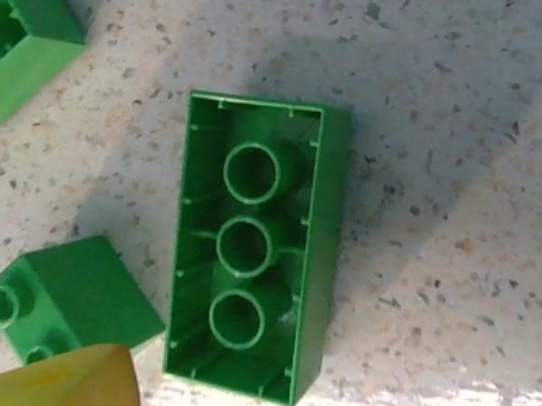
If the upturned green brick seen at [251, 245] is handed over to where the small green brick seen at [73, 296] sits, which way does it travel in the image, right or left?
left

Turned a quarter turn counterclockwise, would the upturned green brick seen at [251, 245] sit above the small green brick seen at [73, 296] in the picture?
yes

